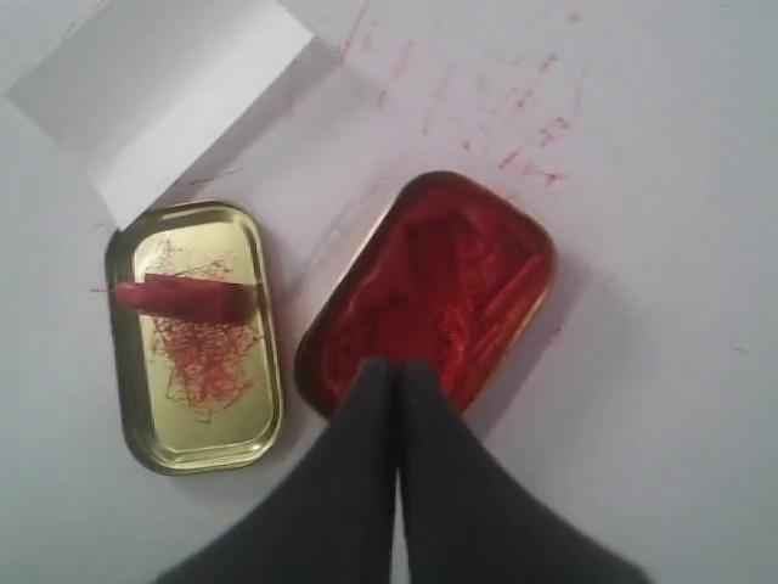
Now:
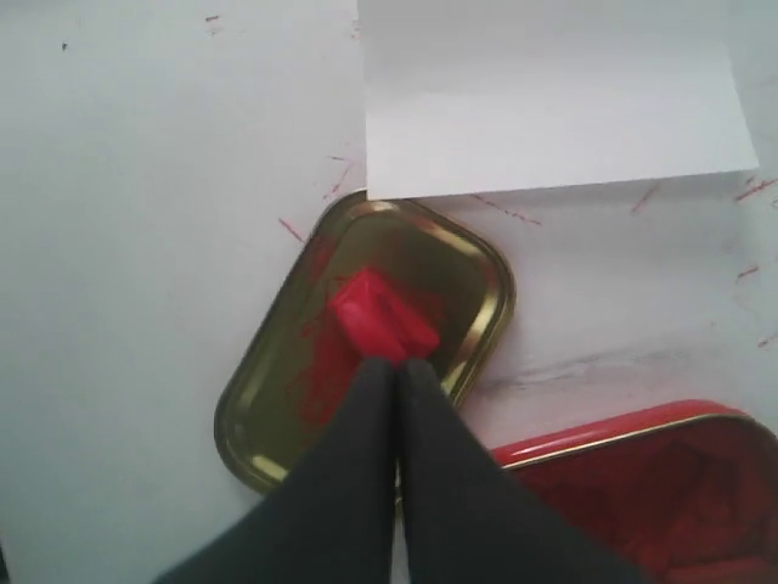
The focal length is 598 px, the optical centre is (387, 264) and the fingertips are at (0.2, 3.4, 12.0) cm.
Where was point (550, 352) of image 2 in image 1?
[309, 238]
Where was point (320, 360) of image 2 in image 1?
[173, 359]
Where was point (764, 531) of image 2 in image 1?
[513, 234]
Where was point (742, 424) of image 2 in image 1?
[429, 179]
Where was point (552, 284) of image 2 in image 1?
[277, 196]
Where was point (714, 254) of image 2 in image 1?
[355, 103]
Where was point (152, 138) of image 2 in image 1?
out of view
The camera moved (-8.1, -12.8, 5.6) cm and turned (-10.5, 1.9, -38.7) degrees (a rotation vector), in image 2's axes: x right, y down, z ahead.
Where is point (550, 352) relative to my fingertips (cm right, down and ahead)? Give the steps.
In image 1: (309, 238)
Lens distortion: small
With the camera's turn undone = (309, 238) rotated by (10.5, -1.9, 38.7) degrees = (359, 82)
Parallax in y = 82 - 352 = -270 px
Pixels from centre = 82 - 264 = -182 px
Depth = (focal length * move down - pixels from centre * move ahead) / parallax = (598 * (-12.8) - (-182) * 5.6) / (-270) = (-7654.4 - (-1019.2)) / (-270) = -6635.2 / (-270) = 24.6 cm
Right of the camera = (x - centre x) * depth / focal length = (550 - 387) * 24.6 / 598 = 6.7 cm
Down from the camera = (y - centre y) * depth / focal length = (352 - 264) * 24.6 / 598 = 3.6 cm
Offset = (right, down, depth) - fingertips = (6.7, 3.6, 24.6) - (0.2, 3.4, 12.0) = (6.5, 0.2, 12.6) cm
Between the fingers? no
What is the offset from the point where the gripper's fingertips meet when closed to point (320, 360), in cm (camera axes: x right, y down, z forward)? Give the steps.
In image 1: (173, 359)
Lens distortion: small
With the camera's turn undone = (173, 359) rotated by (10.5, -1.9, 38.7) degrees = (173, 93)
Parallax in y = 93 - 360 = -267 px
Pixels from centre = 93 - 264 = -171 px
Depth = (focal length * move down - pixels from centre * move ahead) / parallax = (598 * (-12.8) - (-171) * 5.6) / (-267) = (-7654.4 - (-957.6)) / (-267) = -6696.8 / (-267) = 25.1 cm
Right of the camera = (x - centre x) * depth / focal length = (320 - 387) * 25.1 / 598 = -2.8 cm
Down from the camera = (y - centre y) * depth / focal length = (360 - 264) * 25.1 / 598 = 4.0 cm
Offset = (right, down, depth) - fingertips = (-2.8, 4.0, 25.1) - (0.2, 3.4, 12.0) = (-3.0, 0.6, 13.1) cm
Between the fingers? no
